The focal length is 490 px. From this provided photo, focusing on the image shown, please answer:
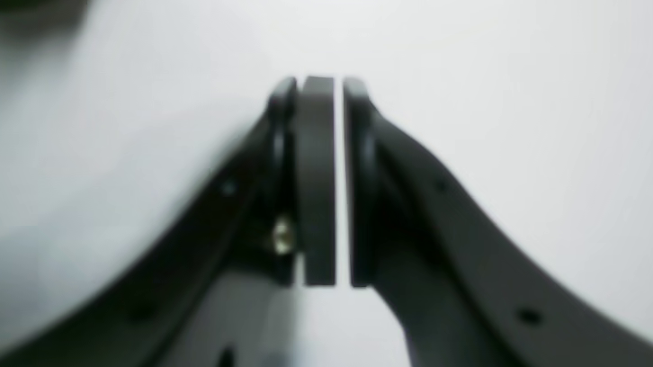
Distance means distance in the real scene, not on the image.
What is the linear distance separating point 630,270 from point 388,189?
0.145 m

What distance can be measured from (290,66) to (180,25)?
31mm

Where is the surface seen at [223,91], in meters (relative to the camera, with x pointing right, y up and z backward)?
(-0.028, 0.026, -0.134)

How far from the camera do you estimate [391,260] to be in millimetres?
89

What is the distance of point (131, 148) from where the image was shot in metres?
0.133

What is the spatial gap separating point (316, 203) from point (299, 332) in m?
0.079

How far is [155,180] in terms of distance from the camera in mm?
137

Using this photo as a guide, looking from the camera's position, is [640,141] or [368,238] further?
[640,141]

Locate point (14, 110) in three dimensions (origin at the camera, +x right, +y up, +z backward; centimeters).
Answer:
(-7.9, 1.9, -12.3)

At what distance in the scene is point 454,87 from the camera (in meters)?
0.149

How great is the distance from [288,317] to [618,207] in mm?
122

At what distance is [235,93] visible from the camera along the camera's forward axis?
135 millimetres

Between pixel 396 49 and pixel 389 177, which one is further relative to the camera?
pixel 396 49

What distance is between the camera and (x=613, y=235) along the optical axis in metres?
0.179

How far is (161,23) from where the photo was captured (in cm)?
12.6

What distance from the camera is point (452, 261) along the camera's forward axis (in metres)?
0.066

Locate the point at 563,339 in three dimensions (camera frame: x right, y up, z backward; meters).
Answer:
(0.026, -0.017, -0.055)

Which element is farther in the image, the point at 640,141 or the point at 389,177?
the point at 640,141

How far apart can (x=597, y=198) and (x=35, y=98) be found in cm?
17.8

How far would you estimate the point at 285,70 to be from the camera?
0.136 m

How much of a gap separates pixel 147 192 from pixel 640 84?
16.3cm
